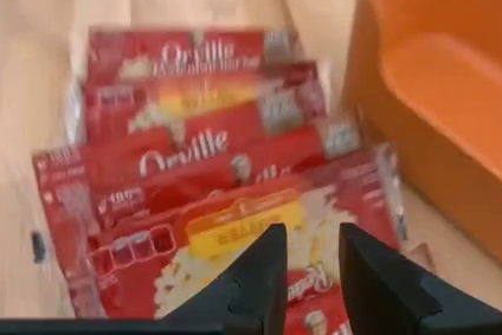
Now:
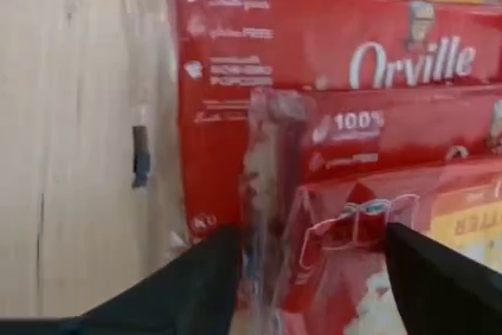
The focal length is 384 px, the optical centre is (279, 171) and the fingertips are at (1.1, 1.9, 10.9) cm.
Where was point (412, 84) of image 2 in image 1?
[185, 163]
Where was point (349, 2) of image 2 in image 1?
[128, 138]
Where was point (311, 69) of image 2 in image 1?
[111, 176]
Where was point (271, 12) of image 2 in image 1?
[81, 159]
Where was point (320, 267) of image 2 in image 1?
[114, 276]
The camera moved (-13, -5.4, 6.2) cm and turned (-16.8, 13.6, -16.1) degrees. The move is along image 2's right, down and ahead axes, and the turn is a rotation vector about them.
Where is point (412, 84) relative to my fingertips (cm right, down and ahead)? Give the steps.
Same point in image 1: (185, 163)
Lens distortion: small
With the camera's turn undone = (185, 163) rotated by (16.8, -13.6, 16.1) degrees = (96, -4)
Disparity in x = 96 - 412 = -316 px
Pixels from centre = 96 - 279 = -183 px
Depth = (focal length * move right - pixels from centre * move ahead) / disparity = (384 * (-13) - (-183) * 6.2) / (-316) = (-4992 - (-1134.6)) / (-316) = -3857.4 / (-316) = 12.2 cm
Right of the camera = (x - centre x) * depth / focal length = (412 - 279) * 12.2 / 384 = 4.2 cm
Down from the camera = (y - centre y) * depth / focal length = (84 - 171) * 12.2 / 384 = -2.8 cm
From the fingertips = (right, down, depth) - fingertips = (4.2, -2.8, 12.2) - (1.1, 1.9, 10.9) = (3.1, -4.7, 1.3) cm
Would the fingertips close on that exact spot? no
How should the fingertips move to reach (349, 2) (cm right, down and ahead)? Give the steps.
Same point in image 1: (128, 138)
Lens distortion: small
With the camera's turn undone = (128, 138) rotated by (16.8, -13.6, 16.1) degrees = (26, -62)
Disparity in x = 26 - 349 = -323 px
Pixels from centre = 26 - 279 = -253 px
Depth = (focal length * move right - pixels from centre * move ahead) / disparity = (384 * (-13) - (-253) * 6.2) / (-323) = (-4992 - (-1568.6)) / (-323) = -3423.4 / (-323) = 10.6 cm
Right of the camera = (x - centre x) * depth / focal length = (349 - 279) * 10.6 / 384 = 1.9 cm
Down from the camera = (y - centre y) * depth / focal length = (2 - 171) * 10.6 / 384 = -4.7 cm
From the fingertips = (right, down, depth) - fingertips = (1.9, -4.7, 10.6) - (1.1, 1.9, 10.9) = (0.8, -6.6, -0.3) cm
Would the fingertips close on that exact spot? no
